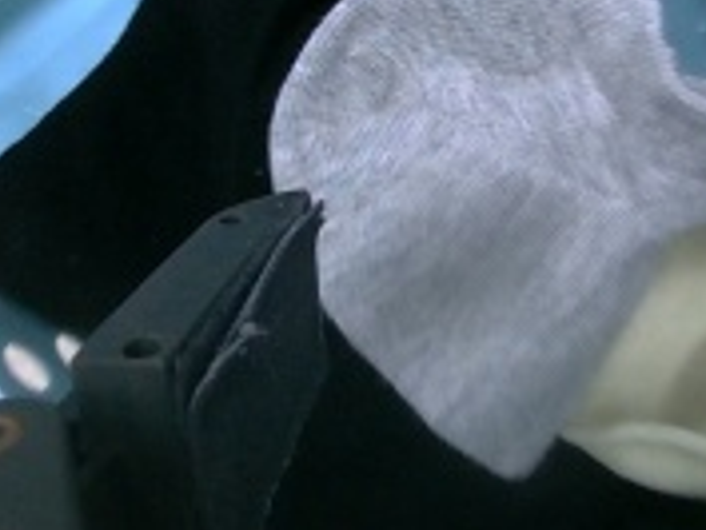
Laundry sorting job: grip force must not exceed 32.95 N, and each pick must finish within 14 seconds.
From where this photo was taken, how far away is the light grey knitted sock at <552, 173> in inches? No need to be exact. Number only.
5
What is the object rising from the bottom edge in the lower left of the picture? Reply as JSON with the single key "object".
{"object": "gripper finger"}
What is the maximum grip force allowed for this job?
32.95 N
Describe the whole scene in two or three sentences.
A dark gripper finger reaches in from the lower left, with its tip by the edge of a light grey, fuzzy piece of fabric that looks like a sock. The background is mostly black, with a smooth cream-coloured object at the lower right. Parts of blue items show at the left edge and in the top right corner.
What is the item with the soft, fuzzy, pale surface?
It is a light grey piece of fabric that looks like a sock.
